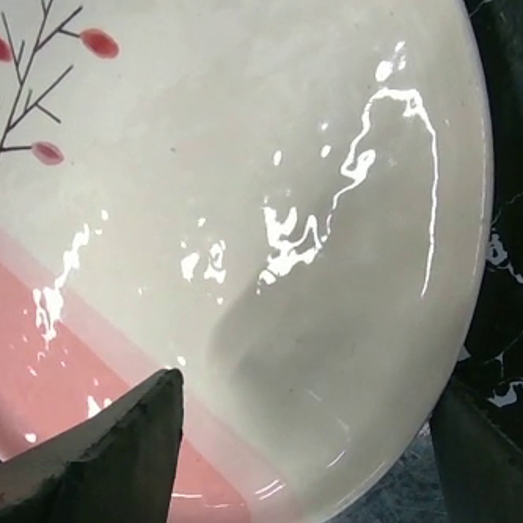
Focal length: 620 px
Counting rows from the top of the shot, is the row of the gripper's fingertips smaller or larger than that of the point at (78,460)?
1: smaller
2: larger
1
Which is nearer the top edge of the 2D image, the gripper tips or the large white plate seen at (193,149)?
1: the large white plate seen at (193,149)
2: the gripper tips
1
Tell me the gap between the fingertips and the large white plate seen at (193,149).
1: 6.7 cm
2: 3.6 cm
1
